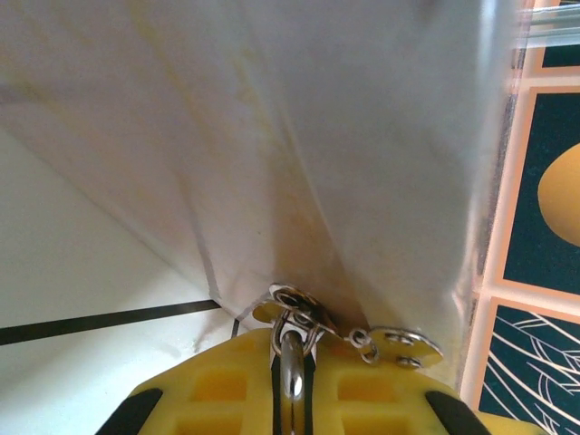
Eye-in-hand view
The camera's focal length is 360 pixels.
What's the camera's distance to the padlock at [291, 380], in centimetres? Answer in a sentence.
Measured from the camera, the padlock at [291, 380] is 6.7 cm away.

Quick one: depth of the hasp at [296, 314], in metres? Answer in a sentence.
Relative to the camera, the hasp at [296, 314] sits at a depth of 0.078 m.

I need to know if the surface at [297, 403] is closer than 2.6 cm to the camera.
Nope.

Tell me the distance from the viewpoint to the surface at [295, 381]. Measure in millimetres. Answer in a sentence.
In camera coordinates, the surface at [295, 381] has a depth of 66 mm.

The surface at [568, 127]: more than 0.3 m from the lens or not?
Yep.

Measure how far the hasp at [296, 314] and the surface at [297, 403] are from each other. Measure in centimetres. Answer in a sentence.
Between the hasp at [296, 314] and the surface at [297, 403], the distance is 1.9 cm.

